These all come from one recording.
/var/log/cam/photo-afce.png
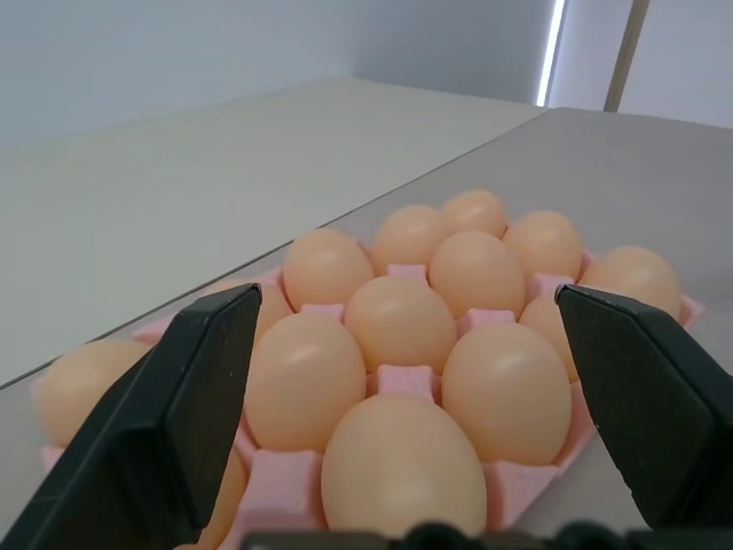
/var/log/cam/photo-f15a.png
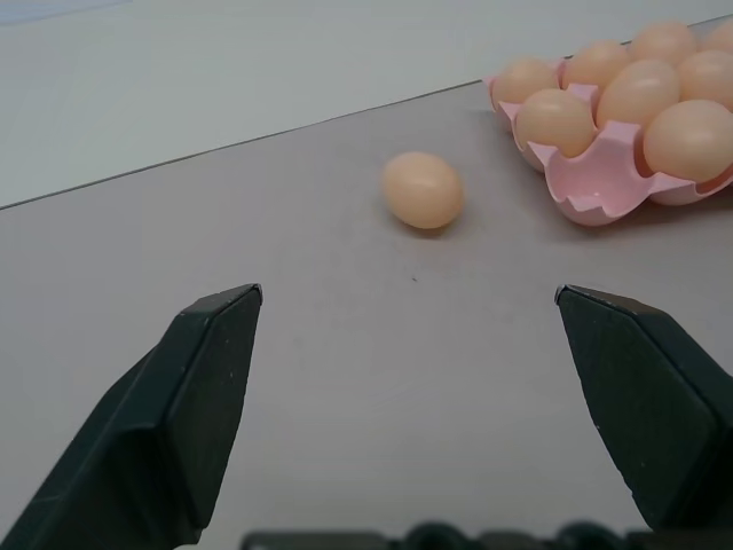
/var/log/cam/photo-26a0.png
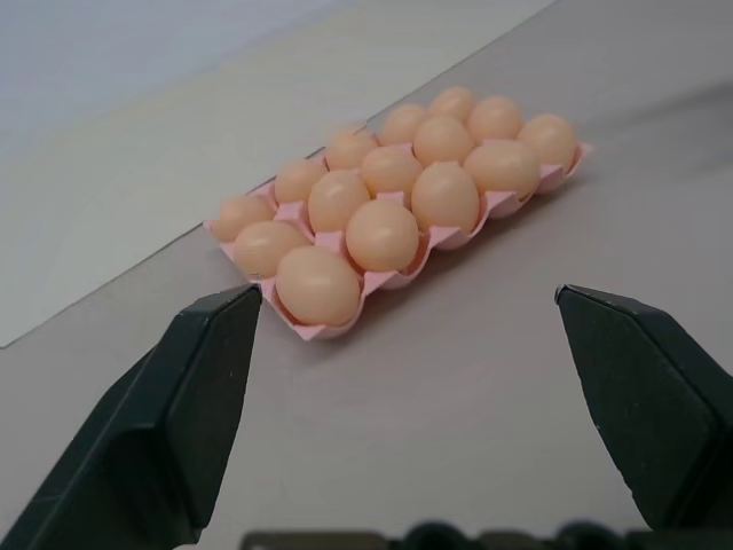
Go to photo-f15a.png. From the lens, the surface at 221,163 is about 311 mm away.
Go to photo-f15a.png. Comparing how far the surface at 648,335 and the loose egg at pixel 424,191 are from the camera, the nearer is the surface at 648,335.
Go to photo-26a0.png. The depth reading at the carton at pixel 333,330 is 228 mm.
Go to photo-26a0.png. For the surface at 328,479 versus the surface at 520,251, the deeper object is the surface at 520,251.
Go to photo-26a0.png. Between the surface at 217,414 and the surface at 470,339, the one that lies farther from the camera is the surface at 470,339.
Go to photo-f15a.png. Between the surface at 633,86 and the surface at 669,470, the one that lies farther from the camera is the surface at 633,86.
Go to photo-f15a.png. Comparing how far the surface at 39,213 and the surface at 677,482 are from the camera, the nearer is the surface at 677,482.
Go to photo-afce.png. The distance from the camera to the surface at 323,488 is 110 mm.
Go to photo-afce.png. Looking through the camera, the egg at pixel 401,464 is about 101 mm away.
